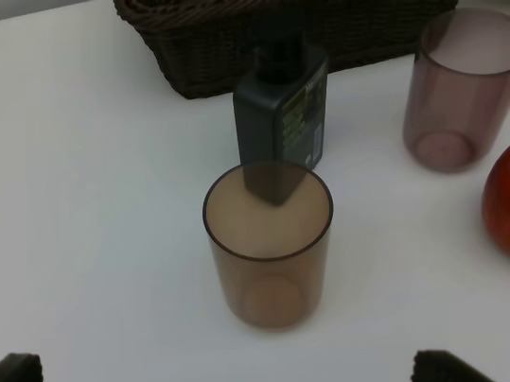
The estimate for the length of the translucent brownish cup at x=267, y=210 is 10.4 cm.
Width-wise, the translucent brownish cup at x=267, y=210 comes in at 6.4 cm.
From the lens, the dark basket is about 46.0 cm away.
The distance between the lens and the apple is 36.8 cm.
